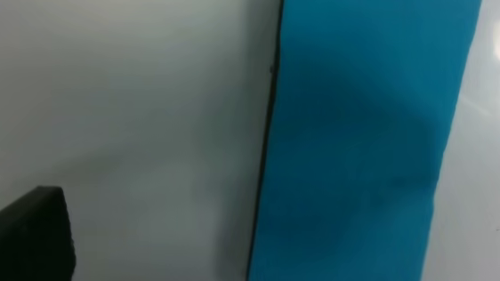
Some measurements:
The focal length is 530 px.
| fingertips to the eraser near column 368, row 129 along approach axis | 3 cm |
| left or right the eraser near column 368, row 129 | Right |
